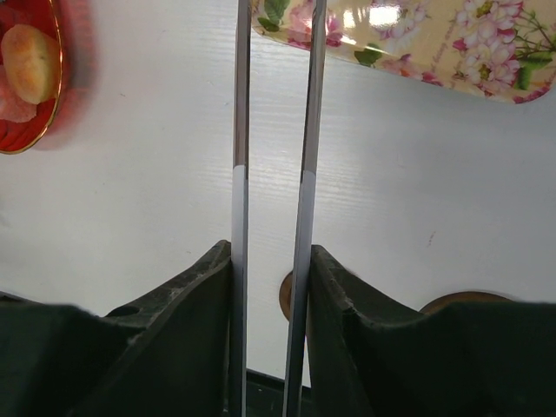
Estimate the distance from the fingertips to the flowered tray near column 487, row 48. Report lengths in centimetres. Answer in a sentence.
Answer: I estimate 20.2 centimetres.
